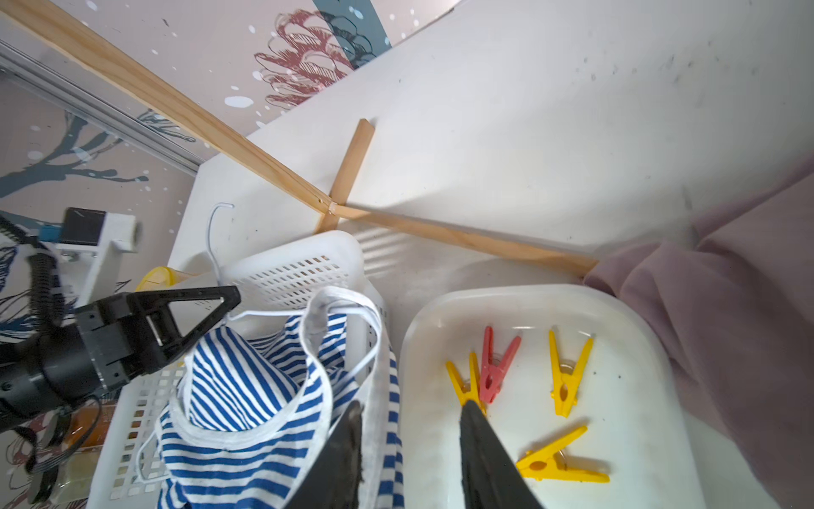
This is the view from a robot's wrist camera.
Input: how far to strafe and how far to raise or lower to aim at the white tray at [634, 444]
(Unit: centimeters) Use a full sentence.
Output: To center the white tray at [634, 444] on the tool axis, the gripper moves 14.5 centimetres to the right and 9.8 centimetres down.
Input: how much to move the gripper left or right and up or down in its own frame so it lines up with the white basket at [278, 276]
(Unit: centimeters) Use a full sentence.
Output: The alignment correction needed for the white basket at [278, 276] in the end effector's frame is 13.8 centimetres to the left and 6.8 centimetres down.
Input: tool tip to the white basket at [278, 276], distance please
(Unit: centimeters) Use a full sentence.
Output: Measured at the fingertips, my distance to the white basket at [278, 276] is 24.7 centimetres.
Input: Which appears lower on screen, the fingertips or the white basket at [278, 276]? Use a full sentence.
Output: The fingertips are lower in the frame.
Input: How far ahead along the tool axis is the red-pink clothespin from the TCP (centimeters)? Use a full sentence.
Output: The gripper's remaining advance to be level with the red-pink clothespin is 10.6 centimetres.
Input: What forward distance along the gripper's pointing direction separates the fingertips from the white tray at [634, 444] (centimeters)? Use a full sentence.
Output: Ignoring sideways offset, the white tray at [634, 444] is ahead of the fingertips along the approach axis by 5.1 centimetres.
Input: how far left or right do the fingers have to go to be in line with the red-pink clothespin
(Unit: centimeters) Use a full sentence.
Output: The side offset from the fingertips to the red-pink clothespin works out to 6.8 centimetres to the right.
